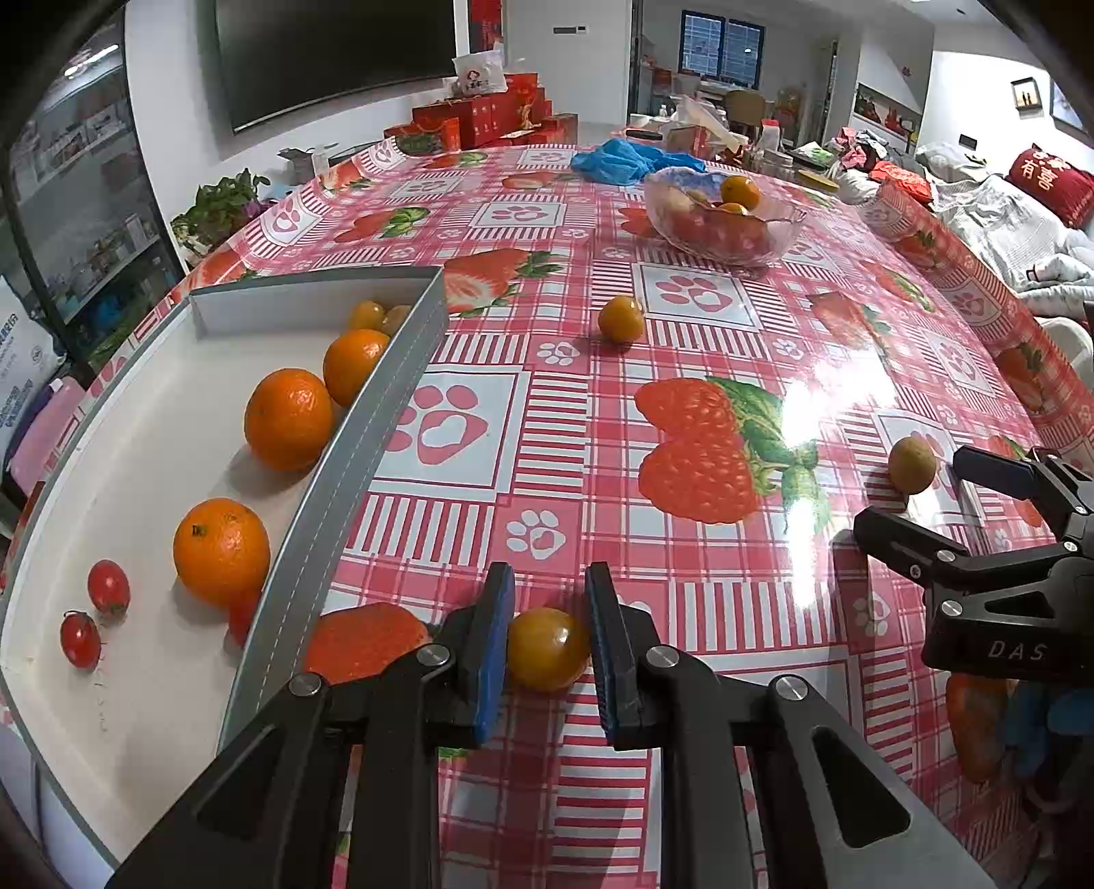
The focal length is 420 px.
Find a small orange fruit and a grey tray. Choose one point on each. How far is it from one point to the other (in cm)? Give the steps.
Small orange fruit: at (621, 319), depth: about 18.9 cm
Grey tray: at (356, 438), depth: about 13.3 cm
Offset in the image plane: about 11.6 cm
Depth offset = 18.9 - 13.3 = 5.6 cm
Total distance = sqrt(offset in the image plane^2 + depth offset^2) = sqrt(11.6^2 + 5.6^2) = 12.9 cm
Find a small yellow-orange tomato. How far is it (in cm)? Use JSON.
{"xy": [548, 648], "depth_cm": 10.2}
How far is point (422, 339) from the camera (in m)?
0.18
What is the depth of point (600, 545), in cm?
14.0
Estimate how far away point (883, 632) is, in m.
0.11
